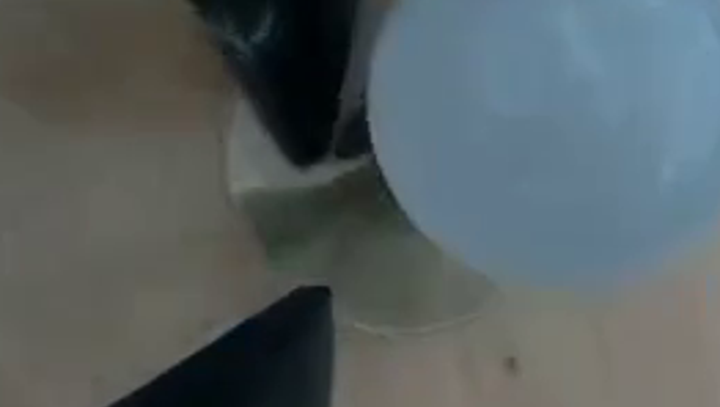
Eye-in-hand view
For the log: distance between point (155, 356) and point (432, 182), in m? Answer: 0.150
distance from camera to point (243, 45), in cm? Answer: 20.9
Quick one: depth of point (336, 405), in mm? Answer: 262
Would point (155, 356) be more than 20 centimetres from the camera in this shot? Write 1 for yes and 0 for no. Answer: 1
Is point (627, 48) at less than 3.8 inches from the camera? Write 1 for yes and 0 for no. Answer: 0
